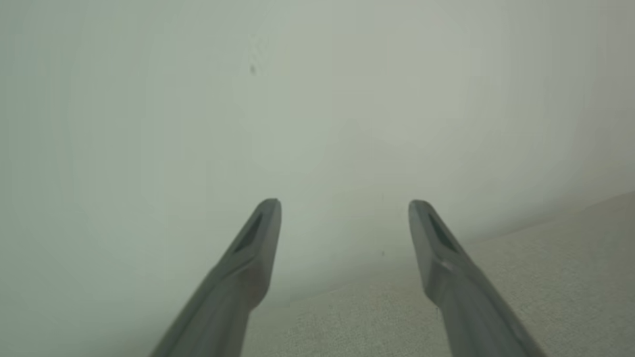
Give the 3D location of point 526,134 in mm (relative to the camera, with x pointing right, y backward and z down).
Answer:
(382, -559, -81)

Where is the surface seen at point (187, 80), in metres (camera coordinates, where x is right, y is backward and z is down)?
(-0.155, -0.397, -0.118)

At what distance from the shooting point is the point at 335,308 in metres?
0.341

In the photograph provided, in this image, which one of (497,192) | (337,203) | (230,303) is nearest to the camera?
(230,303)

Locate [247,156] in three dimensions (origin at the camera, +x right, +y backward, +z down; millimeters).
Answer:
(-95, -444, -30)

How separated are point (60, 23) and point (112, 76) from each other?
0.068m

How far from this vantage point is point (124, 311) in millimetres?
468

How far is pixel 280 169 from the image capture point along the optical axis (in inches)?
18.16

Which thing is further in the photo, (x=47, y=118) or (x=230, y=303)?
(x=47, y=118)

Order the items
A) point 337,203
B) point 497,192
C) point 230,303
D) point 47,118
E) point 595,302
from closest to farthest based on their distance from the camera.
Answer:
point 230,303 < point 595,302 < point 47,118 < point 337,203 < point 497,192

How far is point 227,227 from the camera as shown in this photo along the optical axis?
0.468m

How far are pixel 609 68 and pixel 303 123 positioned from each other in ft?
1.951

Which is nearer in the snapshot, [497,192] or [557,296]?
[557,296]

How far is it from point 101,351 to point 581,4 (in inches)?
37.61

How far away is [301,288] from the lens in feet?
1.766

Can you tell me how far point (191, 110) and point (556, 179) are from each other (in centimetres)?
68.2

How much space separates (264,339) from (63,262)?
312 millimetres

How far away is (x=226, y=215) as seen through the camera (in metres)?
0.462

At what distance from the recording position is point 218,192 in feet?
1.474

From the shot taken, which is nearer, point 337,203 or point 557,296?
point 557,296

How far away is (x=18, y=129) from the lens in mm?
368

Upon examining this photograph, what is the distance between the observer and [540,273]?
1.132ft

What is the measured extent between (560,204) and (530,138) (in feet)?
0.661
